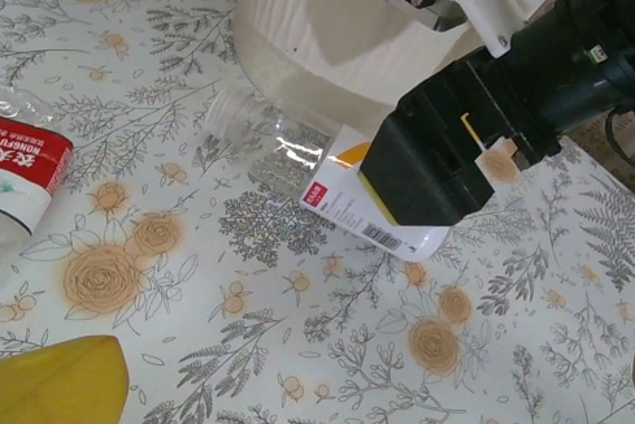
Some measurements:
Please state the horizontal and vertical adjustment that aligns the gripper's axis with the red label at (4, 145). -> 207 millimeters left / 38 millimeters down
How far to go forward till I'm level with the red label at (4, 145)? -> 190 millimeters
